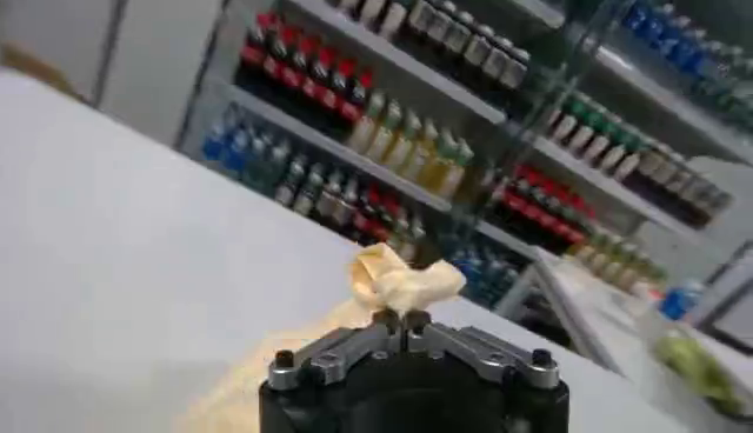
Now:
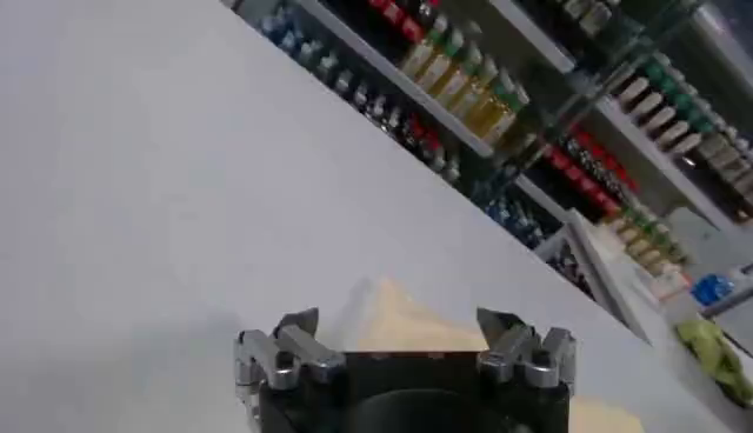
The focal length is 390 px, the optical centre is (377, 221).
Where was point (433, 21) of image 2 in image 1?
[368, 100]
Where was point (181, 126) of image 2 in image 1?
[91, 276]
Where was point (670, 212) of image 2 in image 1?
[636, 228]
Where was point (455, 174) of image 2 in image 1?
[421, 233]
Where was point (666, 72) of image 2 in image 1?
[589, 107]
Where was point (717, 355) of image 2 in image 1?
[700, 370]
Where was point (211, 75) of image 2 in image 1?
[128, 216]
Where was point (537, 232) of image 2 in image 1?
[510, 272]
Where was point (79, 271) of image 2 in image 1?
out of view
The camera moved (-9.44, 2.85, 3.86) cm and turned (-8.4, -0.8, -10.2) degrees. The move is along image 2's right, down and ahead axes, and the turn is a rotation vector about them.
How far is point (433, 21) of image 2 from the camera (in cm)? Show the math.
In image 1: (368, 100)
Lens distortion: small
Without the rotation = (368, 100) rotated by (8.4, 0.8, 10.2) degrees = (401, 35)
Disparity in x = 401 - 433 = -32 px
Pixels from centre = 401 - 377 = 24 px
Depth = (focal length · move right - pixels from centre · move ahead) / disparity = (390 · (-9.44) - 24 · 3.86) / (-32) = (-3681.6 - 92.64) / (-32) = -3774.24 / (-32) = 117.9 cm
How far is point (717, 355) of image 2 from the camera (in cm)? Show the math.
In image 1: (700, 370)
Lens distortion: small
Without the rotation = (700, 370) rotated by (8.4, 0.8, 10.2) degrees = (666, 361)
Disparity in x = 666 - 717 = -51 px
Pixels from centre = 666 - 377 = 289 px
Depth = (focal length · move right - pixels from centre · move ahead) / disparity = (390 · (-9.44) - 289 · 3.86) / (-51) = (-3681.6 - 1115.54) / (-51) = -4797.14 / (-51) = 94.1 cm
